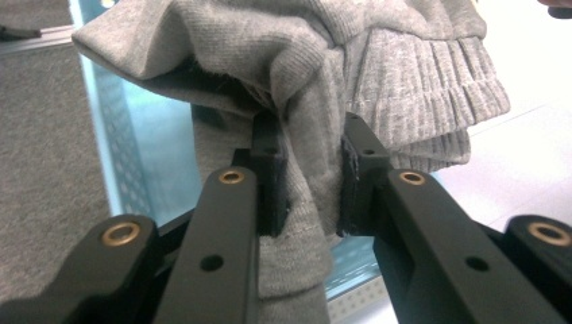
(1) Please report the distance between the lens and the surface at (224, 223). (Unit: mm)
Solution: 63 millimeters.
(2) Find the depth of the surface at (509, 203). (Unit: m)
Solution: 0.318 meters.
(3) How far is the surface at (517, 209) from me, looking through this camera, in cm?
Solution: 31.7 centimeters.
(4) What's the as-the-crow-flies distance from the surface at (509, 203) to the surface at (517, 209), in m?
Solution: 0.011 meters.
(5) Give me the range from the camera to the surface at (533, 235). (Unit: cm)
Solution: 6.3 centimeters.
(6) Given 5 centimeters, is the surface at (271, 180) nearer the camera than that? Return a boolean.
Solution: False
